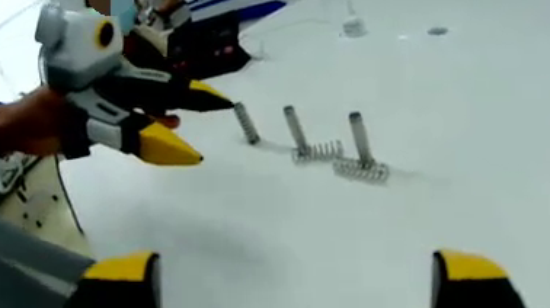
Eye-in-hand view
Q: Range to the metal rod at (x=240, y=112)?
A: 35.9 centimetres
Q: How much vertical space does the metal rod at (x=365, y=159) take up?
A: 5.5 centimetres
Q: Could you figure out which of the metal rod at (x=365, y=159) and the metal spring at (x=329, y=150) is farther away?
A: The metal spring
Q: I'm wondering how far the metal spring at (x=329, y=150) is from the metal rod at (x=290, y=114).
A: 5.8 centimetres
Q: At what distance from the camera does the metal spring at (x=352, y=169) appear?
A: 28.4 centimetres
